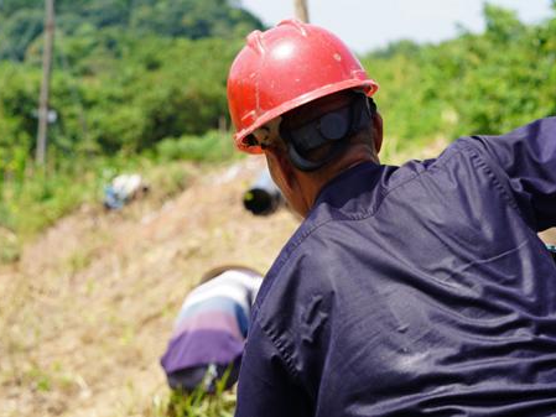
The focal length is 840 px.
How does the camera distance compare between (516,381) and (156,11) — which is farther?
(156,11)

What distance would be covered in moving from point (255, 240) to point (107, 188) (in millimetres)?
6129

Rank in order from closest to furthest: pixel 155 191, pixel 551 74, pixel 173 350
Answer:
pixel 173 350
pixel 551 74
pixel 155 191

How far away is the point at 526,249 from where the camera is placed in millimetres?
1660

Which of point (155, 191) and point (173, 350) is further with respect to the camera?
point (155, 191)

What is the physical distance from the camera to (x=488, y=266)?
1.63m

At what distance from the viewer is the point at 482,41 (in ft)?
38.1

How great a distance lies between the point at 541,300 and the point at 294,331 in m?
0.49

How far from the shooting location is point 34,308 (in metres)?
7.96

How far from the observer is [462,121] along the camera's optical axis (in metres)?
9.14

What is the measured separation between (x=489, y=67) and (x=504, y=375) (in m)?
8.32

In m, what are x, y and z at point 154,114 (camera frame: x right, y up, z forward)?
(-5.27, 4.01, 35.96)

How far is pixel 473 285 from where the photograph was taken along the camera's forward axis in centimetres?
160

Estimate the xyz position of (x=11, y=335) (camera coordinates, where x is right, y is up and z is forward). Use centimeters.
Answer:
(-220, -106, 701)

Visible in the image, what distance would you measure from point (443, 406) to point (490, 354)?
13cm

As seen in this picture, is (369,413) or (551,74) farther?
(551,74)

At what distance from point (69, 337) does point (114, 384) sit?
4.53 ft

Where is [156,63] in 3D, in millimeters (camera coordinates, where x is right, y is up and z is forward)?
(-6592, 7875, 45870)

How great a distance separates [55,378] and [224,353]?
2242 mm

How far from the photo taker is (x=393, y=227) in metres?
1.66

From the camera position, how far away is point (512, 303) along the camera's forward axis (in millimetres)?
1589

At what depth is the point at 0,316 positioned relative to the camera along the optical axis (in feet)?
24.9

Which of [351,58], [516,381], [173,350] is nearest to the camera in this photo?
[516,381]
